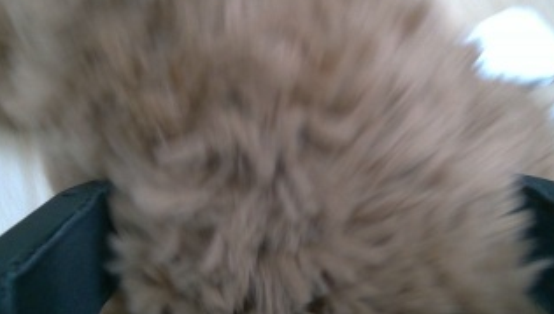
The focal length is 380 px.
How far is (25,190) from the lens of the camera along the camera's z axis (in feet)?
0.579

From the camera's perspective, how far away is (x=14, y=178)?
17.8 centimetres

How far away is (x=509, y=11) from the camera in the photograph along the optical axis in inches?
12.70

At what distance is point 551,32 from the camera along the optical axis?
0.325 metres

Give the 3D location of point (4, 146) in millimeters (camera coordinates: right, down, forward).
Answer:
(-131, -5, 182)

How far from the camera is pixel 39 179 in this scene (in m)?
0.179

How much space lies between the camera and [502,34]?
1.009 feet

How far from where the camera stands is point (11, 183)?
6.95 inches

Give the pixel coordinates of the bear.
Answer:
(291, 149)

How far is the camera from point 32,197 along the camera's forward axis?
17.6cm
